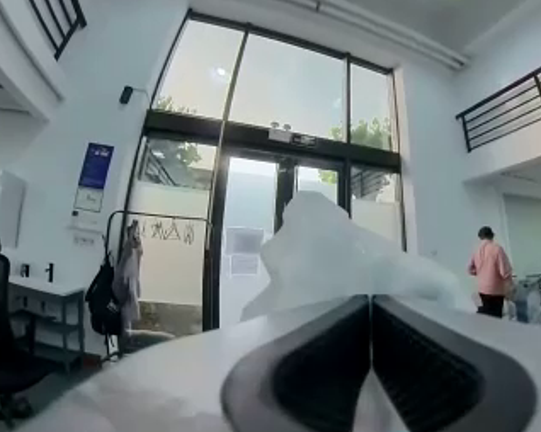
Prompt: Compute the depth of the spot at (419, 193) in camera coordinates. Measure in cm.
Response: 299.5 cm

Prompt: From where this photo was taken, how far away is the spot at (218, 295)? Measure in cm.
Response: 281.9 cm

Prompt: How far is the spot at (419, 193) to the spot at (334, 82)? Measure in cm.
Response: 203.3 cm

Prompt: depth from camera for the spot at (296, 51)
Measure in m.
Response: 3.290 m

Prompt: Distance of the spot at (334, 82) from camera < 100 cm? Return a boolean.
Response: false

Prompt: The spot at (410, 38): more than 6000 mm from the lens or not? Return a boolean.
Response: false

